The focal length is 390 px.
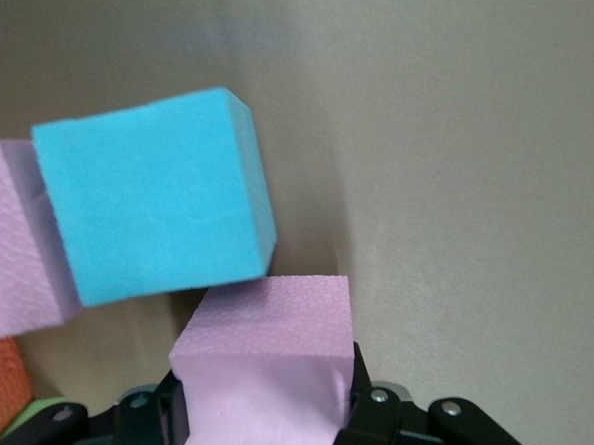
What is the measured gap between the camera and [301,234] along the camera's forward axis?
181mm

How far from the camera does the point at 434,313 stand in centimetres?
18.8

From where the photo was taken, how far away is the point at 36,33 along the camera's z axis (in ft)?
0.547

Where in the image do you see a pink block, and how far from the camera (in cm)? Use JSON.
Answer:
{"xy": [267, 378], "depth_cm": 12.0}

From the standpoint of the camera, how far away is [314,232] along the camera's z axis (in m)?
0.181

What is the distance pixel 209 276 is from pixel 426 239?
10.8 cm

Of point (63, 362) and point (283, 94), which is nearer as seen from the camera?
point (283, 94)

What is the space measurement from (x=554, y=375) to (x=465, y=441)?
5.38 inches

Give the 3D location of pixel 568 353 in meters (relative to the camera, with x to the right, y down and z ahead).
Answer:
(0.135, 0.065, 0.191)

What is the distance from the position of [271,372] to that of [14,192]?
0.300ft

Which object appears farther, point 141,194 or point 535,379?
point 535,379

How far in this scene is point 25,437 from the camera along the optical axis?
0.318 feet

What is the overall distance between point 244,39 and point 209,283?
110 millimetres

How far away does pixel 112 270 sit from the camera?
4.60 inches

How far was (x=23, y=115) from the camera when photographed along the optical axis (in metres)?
0.173

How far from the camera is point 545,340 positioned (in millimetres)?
190

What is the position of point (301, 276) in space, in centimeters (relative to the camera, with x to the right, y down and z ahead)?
(0.2, 2.3, 16.7)

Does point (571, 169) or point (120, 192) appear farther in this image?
point (571, 169)
